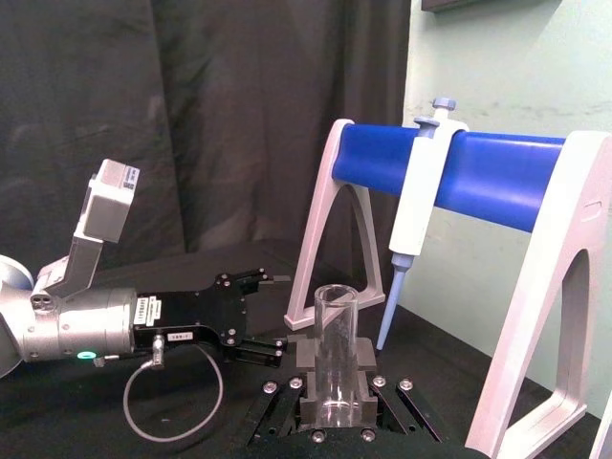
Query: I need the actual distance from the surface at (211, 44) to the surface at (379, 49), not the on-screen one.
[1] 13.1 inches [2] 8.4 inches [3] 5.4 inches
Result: 1
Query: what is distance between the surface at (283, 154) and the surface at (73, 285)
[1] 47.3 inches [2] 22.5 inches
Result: 2
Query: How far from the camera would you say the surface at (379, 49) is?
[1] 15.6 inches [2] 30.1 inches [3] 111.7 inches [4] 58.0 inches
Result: 2
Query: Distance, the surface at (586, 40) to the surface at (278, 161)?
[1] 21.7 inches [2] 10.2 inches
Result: 1
